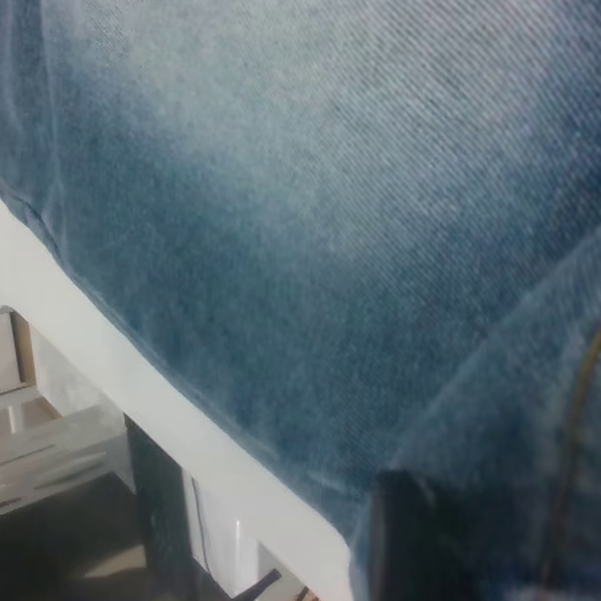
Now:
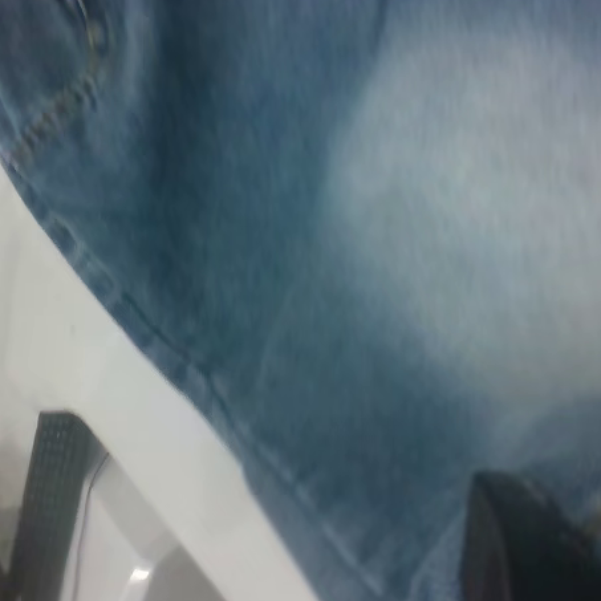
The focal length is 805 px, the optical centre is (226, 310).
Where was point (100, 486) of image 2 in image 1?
hidden
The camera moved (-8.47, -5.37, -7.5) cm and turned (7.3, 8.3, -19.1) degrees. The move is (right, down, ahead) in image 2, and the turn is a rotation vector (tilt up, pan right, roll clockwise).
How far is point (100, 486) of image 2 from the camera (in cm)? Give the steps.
In image 1: hidden, so can't triangulate
Depth by eye ≈ 107.2 cm
